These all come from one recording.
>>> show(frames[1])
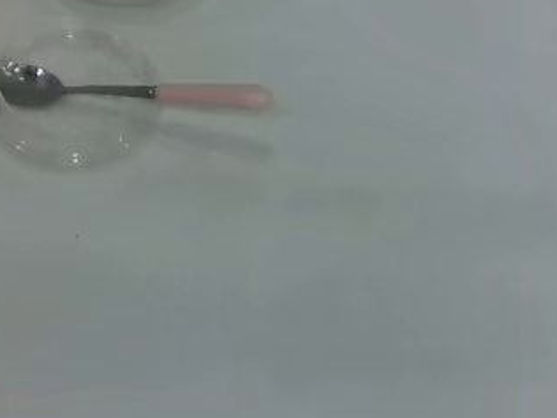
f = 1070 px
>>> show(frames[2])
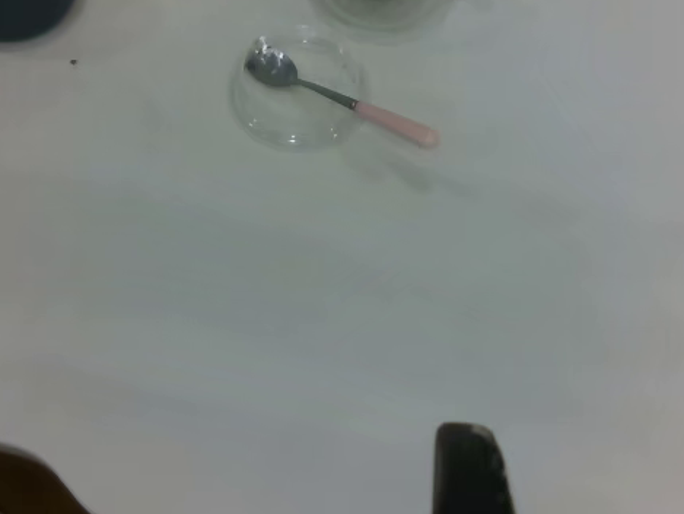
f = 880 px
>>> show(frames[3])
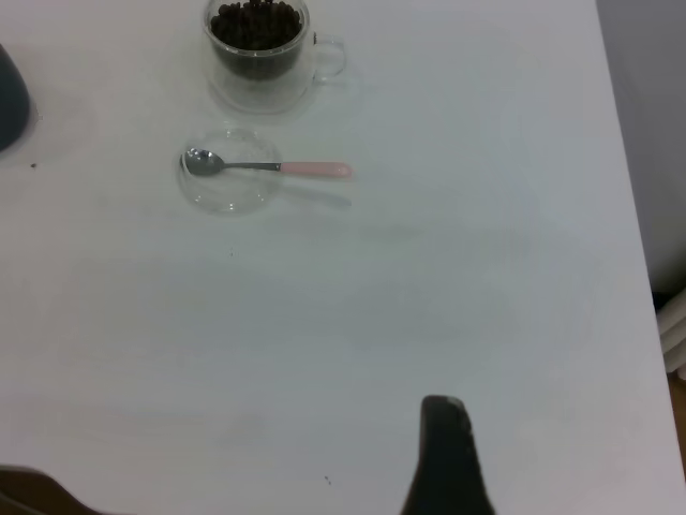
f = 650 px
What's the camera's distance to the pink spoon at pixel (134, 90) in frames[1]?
Somewhere near 55.5 centimeters.
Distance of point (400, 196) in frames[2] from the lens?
Roughly 52.8 centimeters.
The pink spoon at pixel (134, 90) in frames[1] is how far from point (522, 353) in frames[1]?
~23.4 centimeters
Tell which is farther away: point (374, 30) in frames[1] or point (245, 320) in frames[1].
Farther: point (374, 30) in frames[1]
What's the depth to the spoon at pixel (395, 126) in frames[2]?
Somewhere near 54.7 centimeters.
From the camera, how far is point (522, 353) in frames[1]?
50.2 centimeters.
